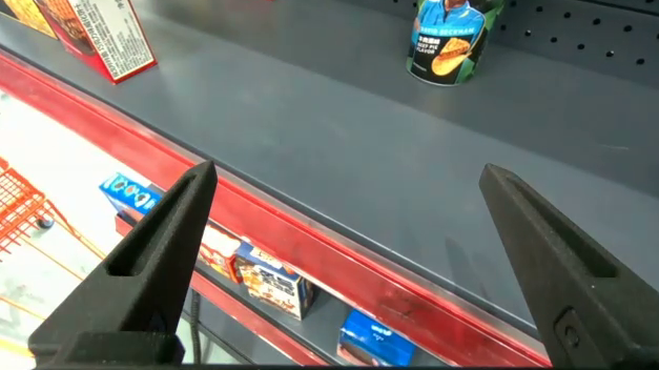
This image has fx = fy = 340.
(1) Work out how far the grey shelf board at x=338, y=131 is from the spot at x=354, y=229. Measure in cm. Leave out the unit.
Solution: 9.6
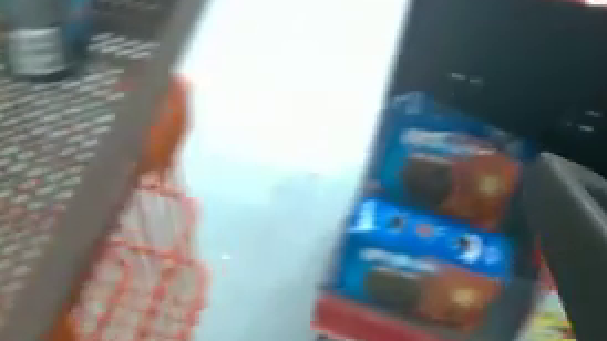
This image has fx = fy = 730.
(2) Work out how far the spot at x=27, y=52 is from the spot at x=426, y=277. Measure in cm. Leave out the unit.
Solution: 38.4
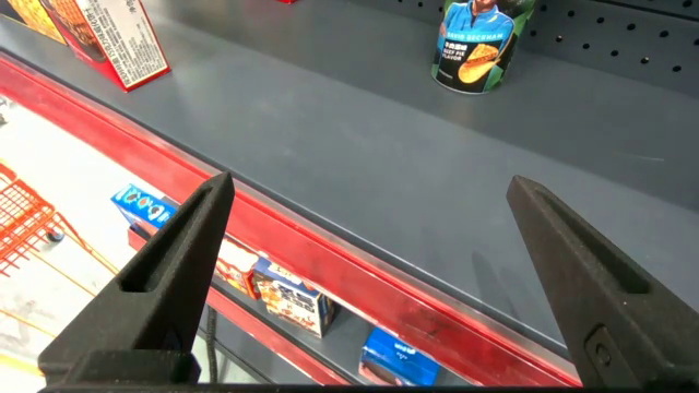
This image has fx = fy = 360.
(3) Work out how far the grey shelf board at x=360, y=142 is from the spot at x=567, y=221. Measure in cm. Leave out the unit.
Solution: 20.6
